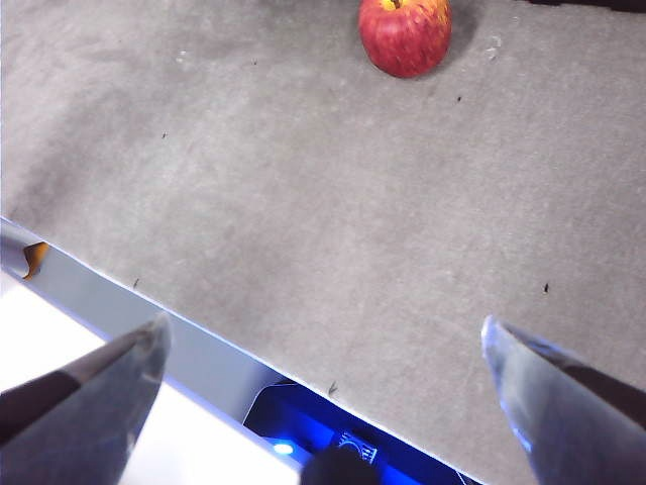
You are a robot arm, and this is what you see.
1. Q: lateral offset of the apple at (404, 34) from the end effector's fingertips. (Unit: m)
right by 0.06m
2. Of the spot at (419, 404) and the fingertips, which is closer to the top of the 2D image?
the fingertips
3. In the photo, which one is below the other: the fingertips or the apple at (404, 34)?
the fingertips
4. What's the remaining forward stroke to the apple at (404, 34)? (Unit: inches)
around 10in
